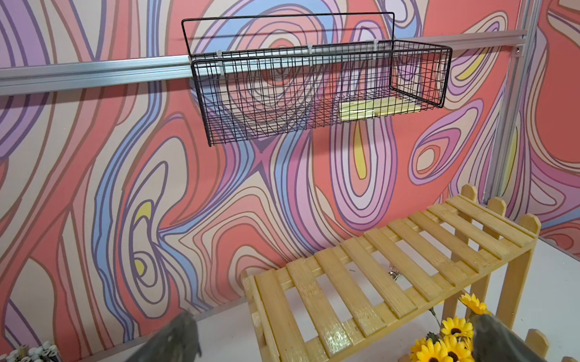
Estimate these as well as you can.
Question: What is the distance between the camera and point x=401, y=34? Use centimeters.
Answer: Approx. 56.0 cm

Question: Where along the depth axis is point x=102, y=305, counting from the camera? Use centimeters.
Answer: Approx. 56.8 cm

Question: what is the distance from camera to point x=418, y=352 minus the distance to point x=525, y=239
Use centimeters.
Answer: Approx. 4.9 cm

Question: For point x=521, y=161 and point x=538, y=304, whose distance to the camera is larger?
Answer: Point x=521, y=161

